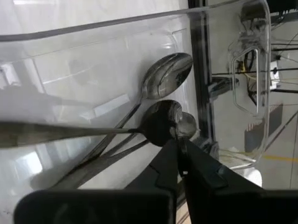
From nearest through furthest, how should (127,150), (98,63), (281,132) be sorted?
1. (98,63)
2. (127,150)
3. (281,132)

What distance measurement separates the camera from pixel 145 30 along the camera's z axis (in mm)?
219

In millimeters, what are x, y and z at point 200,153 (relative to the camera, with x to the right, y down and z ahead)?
(22, 18, 85)

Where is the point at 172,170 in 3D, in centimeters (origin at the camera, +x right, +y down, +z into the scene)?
(0.8, 2.0, 7.0)

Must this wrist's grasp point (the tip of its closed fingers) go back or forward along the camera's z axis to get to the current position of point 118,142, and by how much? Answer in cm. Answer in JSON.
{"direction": "forward", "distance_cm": 10.1}

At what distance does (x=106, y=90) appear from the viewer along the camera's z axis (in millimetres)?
196

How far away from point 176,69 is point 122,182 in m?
0.141

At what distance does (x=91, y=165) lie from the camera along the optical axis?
0.637ft

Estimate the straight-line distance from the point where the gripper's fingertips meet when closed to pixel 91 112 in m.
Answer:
0.106

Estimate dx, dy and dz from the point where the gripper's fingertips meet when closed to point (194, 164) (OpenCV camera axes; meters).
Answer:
(0.002, 0.001, -0.034)

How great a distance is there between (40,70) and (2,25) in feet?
0.117

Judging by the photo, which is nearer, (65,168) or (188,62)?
(65,168)

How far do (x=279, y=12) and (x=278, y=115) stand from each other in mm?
1913

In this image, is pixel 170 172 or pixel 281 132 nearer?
pixel 170 172

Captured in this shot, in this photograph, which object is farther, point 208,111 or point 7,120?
point 208,111

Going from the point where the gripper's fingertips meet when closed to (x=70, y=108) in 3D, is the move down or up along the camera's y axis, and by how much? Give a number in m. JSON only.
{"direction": "up", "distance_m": 0.022}

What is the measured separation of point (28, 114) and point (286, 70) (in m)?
3.328

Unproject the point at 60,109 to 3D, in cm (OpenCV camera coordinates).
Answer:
(-7.3, -0.2, 17.0)

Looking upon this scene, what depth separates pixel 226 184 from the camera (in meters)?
0.059

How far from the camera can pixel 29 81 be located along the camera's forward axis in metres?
0.155

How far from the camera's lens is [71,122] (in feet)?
0.580

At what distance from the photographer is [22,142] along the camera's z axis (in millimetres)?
155

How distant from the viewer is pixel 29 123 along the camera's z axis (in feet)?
0.512

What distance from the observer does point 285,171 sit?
12.440ft

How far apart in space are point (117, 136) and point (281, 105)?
372.9 cm

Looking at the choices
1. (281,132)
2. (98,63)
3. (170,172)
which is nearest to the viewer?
(170,172)

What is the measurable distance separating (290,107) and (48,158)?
4.307m
